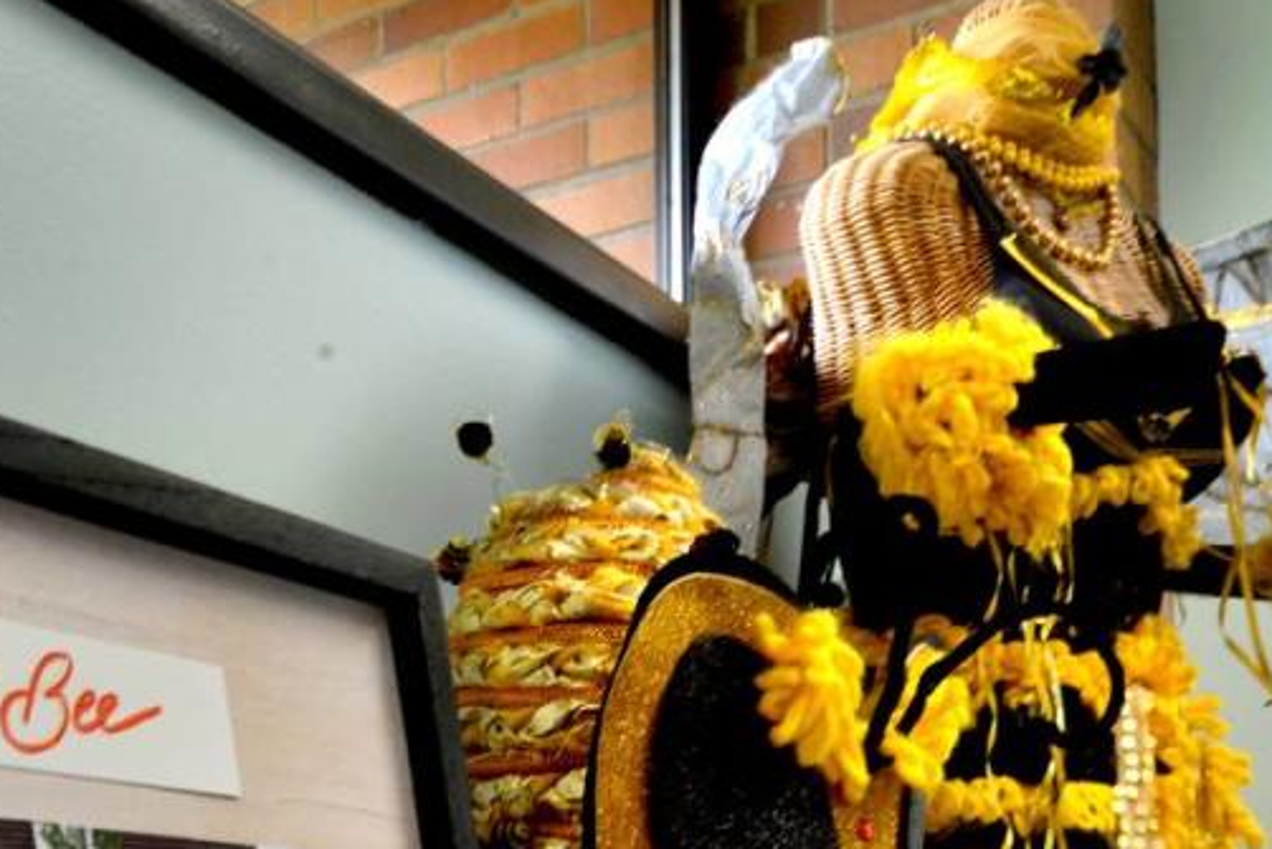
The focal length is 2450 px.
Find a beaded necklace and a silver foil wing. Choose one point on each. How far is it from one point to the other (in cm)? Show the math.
Beaded necklace: at (1042, 176), depth: about 168.8 cm
Silver foil wing: at (736, 287), depth: about 170.6 cm
Gap across the image: about 22.1 cm
Depth gap = 170.6 - 168.8 = 1.8 cm
Distance = sqrt(gap across the image^2 + depth gap^2) = sqrt(22.1^2 + 1.8^2) = 22.2 cm
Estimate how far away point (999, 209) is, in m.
1.65
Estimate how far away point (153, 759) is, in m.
0.95
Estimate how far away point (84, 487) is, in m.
0.93
